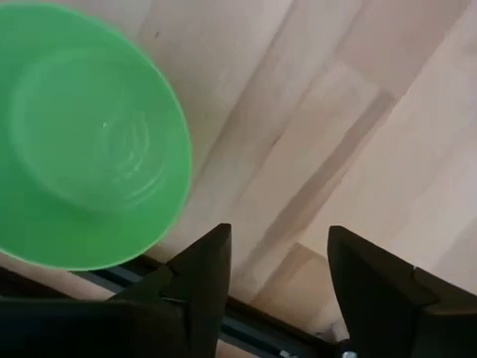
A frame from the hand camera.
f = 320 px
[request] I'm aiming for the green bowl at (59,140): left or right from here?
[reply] Left.
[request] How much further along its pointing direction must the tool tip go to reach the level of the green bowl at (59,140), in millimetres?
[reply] About 81 mm.
